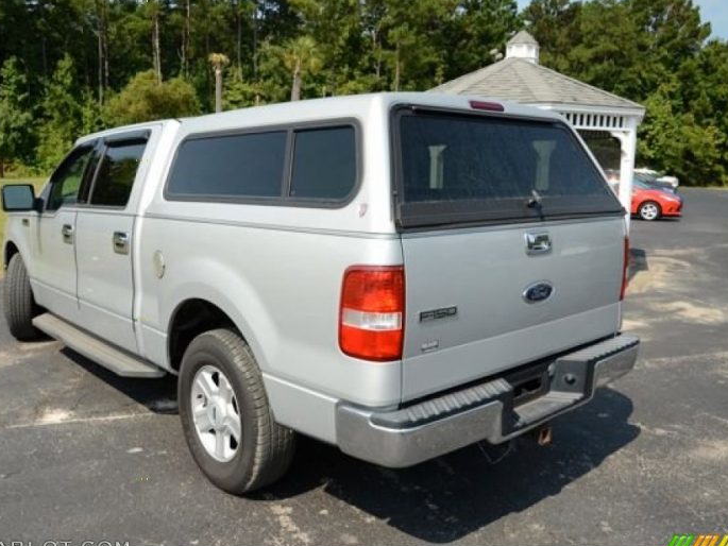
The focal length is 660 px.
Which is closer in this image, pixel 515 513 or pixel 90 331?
pixel 515 513

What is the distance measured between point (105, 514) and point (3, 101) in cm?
5930

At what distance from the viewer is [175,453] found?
13.4 feet

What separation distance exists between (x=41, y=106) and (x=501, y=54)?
134 feet

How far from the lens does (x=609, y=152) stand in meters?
14.5

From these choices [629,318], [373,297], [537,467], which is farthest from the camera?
[629,318]

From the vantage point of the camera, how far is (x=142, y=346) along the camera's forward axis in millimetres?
4192

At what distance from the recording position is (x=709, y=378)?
5723mm

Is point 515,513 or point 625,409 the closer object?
point 515,513

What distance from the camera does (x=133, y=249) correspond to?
411 cm

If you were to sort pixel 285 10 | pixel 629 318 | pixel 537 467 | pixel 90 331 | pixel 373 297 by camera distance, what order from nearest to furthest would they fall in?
pixel 373 297 → pixel 537 467 → pixel 90 331 → pixel 629 318 → pixel 285 10

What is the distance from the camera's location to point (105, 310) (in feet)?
14.9

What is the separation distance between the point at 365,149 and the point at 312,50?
47138 millimetres

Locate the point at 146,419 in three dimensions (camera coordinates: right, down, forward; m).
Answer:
(-1.53, 1.03, 4.61)

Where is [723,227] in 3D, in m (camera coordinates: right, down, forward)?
(10.61, -1.34, 19.68)

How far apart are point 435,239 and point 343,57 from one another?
5394cm

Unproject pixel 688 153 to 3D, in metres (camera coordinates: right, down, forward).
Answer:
(22.95, -8.48, 47.06)

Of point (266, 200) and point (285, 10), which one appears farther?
point (285, 10)

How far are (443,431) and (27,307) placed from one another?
4.80m

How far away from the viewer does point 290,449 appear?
334 cm

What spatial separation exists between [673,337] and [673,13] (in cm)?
6374

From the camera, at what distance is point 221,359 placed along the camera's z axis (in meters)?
3.39

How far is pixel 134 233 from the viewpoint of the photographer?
13.5 feet
